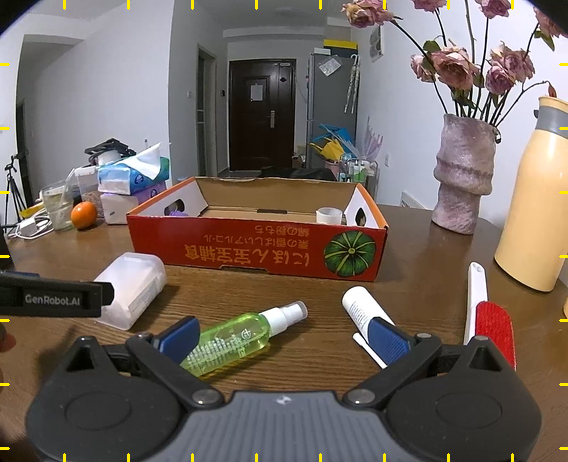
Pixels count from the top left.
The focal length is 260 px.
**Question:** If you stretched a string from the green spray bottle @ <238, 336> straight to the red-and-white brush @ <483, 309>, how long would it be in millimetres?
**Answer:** approx. 237 millimetres

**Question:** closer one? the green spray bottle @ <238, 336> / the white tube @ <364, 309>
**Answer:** the green spray bottle

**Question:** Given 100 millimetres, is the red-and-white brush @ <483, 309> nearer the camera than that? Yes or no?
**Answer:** no

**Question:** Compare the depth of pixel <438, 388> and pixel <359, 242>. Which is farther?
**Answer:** pixel <359, 242>

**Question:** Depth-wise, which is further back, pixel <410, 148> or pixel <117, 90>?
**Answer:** pixel <117, 90>

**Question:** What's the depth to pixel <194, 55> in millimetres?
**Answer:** approx. 2465 millimetres

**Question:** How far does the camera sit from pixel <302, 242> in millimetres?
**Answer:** approx. 289 millimetres

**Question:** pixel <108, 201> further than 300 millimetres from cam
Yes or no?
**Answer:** yes

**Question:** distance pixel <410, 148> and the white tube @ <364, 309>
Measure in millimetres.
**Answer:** approx. 1400 millimetres

